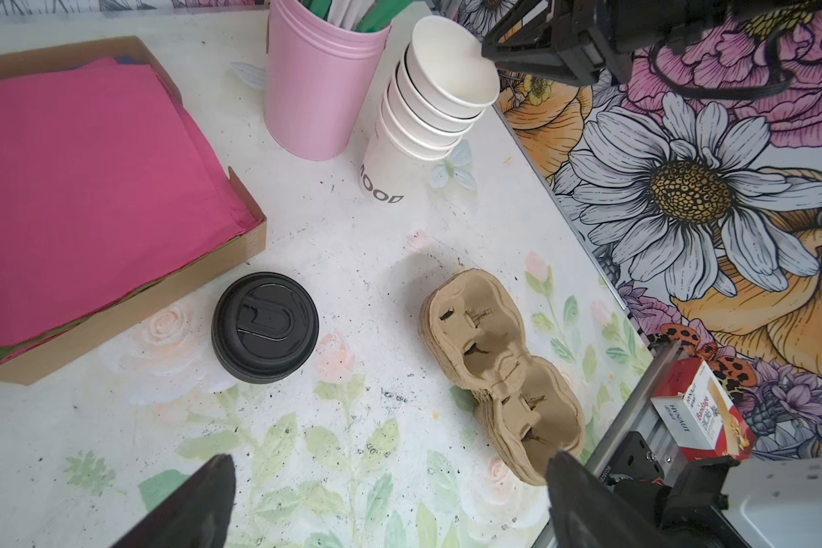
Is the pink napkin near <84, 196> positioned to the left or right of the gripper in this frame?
left

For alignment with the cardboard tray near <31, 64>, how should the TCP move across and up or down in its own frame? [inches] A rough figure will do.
left 12 inches, up 5 inches

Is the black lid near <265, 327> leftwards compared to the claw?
yes

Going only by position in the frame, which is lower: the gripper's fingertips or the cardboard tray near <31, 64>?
the gripper's fingertips

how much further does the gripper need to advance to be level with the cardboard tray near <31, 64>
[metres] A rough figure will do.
0.26 metres

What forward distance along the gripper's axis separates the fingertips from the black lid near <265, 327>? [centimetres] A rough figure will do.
18 centimetres

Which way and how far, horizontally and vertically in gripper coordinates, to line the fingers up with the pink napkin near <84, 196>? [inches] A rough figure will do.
left 10 inches, up 1 inch

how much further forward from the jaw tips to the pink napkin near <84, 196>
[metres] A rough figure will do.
0.20 metres

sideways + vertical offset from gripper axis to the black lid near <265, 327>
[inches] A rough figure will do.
left 4 inches, down 3 inches

